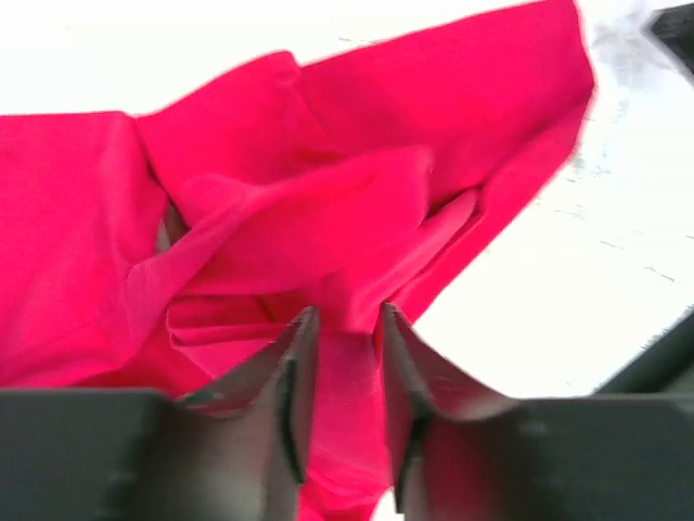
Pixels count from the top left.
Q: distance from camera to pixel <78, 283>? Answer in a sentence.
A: From the viewpoint of this photo, pixel <78, 283> is 26 centimeters away.
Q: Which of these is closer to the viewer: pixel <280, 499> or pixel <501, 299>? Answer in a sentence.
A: Measured from the camera, the closer of pixel <280, 499> and pixel <501, 299> is pixel <280, 499>.
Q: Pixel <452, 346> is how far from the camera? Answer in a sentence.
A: In camera coordinates, pixel <452, 346> has a depth of 31 centimeters.
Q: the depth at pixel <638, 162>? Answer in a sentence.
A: Pixel <638, 162> appears at a camera distance of 33 centimeters.
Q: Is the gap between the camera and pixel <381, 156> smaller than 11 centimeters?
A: no
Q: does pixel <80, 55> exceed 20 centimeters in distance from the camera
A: yes
